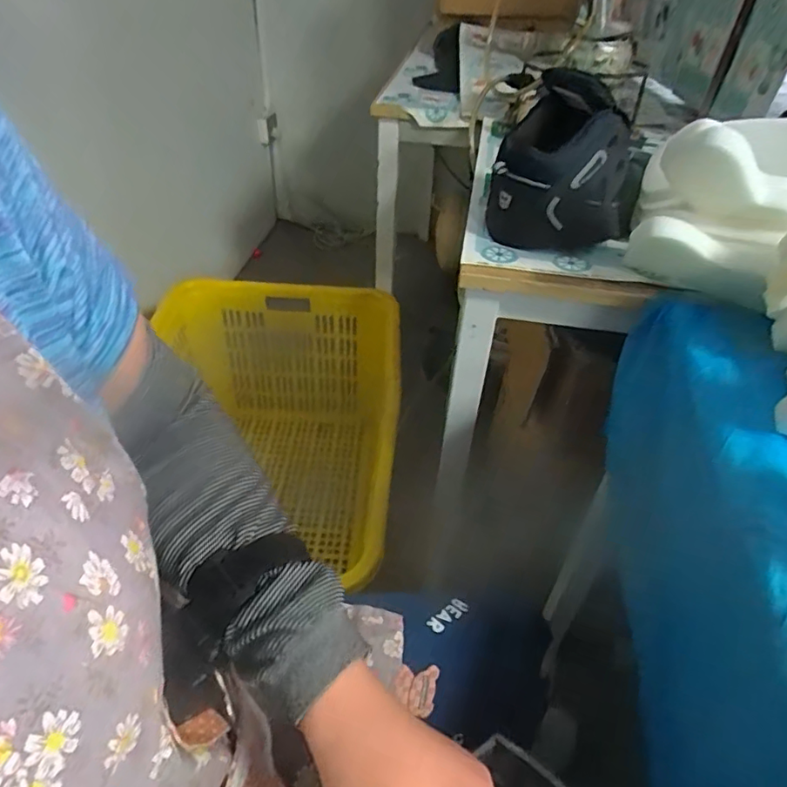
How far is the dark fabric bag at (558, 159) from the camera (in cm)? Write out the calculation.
Endpoints: (559, 67), (559, 252)
Real span ~ 20.5 cm
Span in the image = 252 - 67 = 185 px
Focal length ~ 550 px
Depth = focal length * real span / span in the image = 550 * 20.5 / 185 = 60.9 cm
